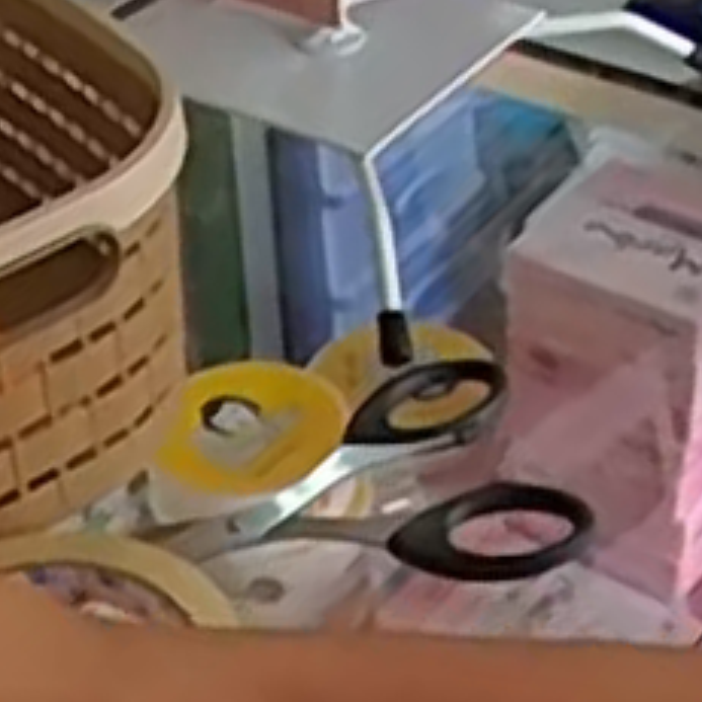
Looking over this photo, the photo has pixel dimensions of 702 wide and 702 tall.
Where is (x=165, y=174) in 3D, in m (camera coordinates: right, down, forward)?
(-0.045, -0.043, 0.434)

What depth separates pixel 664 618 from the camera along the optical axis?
2.246ft

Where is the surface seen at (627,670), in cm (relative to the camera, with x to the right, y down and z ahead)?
(4.9, 5.6, 32.8)

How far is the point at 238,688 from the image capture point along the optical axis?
31.5cm

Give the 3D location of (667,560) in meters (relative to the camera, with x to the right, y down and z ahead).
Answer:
(0.115, 0.076, 0.675)

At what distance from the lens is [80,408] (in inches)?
17.55

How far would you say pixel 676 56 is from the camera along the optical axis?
61.3cm

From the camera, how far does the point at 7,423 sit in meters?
0.43

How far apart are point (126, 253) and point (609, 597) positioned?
1.076 feet

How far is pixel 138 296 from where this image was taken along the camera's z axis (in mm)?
437

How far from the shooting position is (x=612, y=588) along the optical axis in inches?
27.21

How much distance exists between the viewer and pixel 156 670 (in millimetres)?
313

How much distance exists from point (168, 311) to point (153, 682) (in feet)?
0.52

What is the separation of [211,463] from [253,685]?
378 millimetres

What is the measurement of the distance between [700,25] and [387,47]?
53.9 cm

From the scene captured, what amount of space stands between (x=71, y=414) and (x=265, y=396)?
27.9cm

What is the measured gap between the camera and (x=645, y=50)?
61.8 centimetres

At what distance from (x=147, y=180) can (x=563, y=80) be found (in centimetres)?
26.0
